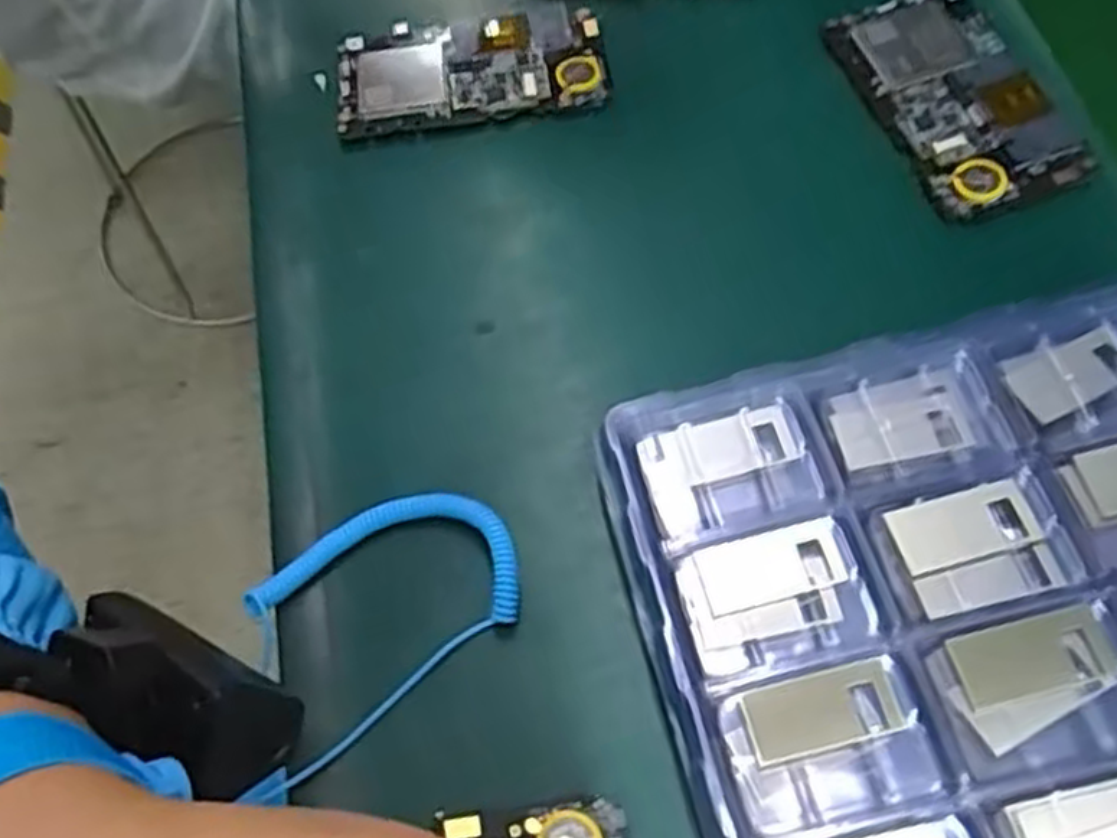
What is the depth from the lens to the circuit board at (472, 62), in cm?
47.8
